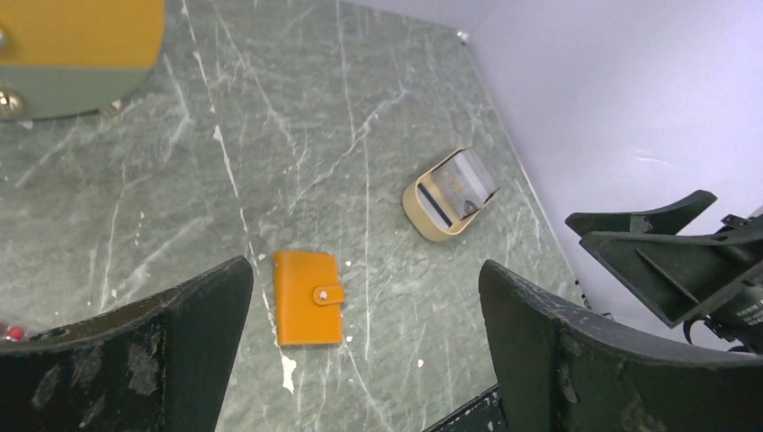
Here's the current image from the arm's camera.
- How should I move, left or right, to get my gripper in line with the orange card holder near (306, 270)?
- left
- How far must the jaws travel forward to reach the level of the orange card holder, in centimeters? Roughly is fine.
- approximately 16cm
